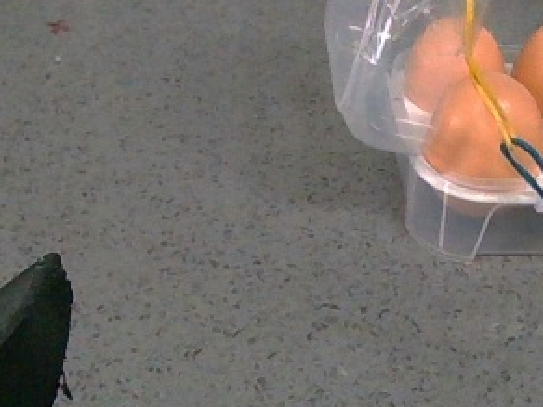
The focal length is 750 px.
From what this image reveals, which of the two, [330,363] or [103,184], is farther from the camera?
[103,184]

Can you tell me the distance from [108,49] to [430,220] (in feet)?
0.706

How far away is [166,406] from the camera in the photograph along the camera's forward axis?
217mm

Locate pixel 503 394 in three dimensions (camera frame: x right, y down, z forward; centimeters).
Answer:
(6.8, 5.6, 22.0)

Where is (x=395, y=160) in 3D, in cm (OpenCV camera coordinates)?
(5.3, -1.8, 31.4)

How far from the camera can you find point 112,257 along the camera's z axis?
0.266 meters

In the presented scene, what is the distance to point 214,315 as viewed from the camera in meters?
0.244

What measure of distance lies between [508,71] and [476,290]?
0.333ft

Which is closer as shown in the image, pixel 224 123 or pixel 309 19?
pixel 224 123

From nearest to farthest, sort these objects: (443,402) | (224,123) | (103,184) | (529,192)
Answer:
(443,402)
(529,192)
(103,184)
(224,123)

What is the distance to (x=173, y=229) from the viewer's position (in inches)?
10.93

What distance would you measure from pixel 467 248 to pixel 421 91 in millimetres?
61

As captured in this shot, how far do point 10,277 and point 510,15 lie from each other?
0.337 metres

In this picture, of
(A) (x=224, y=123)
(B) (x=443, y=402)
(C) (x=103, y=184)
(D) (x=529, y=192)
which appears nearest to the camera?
(B) (x=443, y=402)

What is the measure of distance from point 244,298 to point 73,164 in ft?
0.345

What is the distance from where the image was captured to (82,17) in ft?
1.390

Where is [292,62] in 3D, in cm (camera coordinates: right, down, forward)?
(1.1, -7.4, 38.4)

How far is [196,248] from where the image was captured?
0.884ft

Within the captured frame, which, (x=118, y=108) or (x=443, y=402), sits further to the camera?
(x=118, y=108)

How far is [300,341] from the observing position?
0.236m

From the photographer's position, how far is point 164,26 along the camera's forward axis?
1.368ft

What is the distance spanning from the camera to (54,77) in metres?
0.369

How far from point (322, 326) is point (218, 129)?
0.123m
